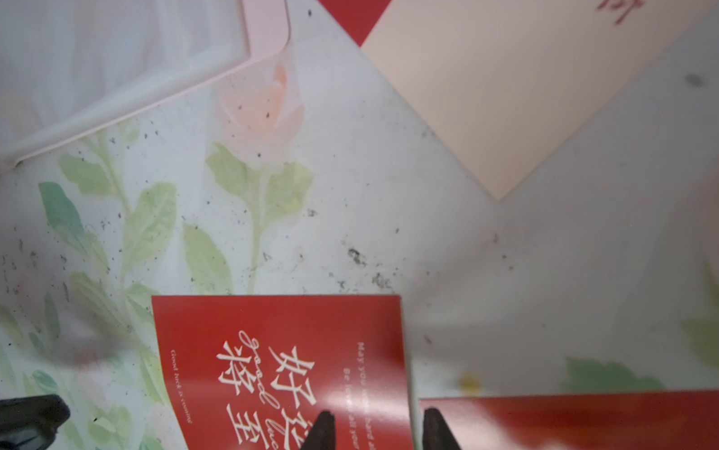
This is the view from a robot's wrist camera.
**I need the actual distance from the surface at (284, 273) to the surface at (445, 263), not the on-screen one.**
7 centimeters

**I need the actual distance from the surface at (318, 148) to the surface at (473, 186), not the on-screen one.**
6 centimeters

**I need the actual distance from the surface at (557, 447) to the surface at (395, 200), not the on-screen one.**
9 centimeters

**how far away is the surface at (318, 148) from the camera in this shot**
11 centimeters

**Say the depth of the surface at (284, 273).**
13 centimeters

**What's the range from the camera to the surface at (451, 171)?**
10 centimeters

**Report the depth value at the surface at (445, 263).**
10 centimeters

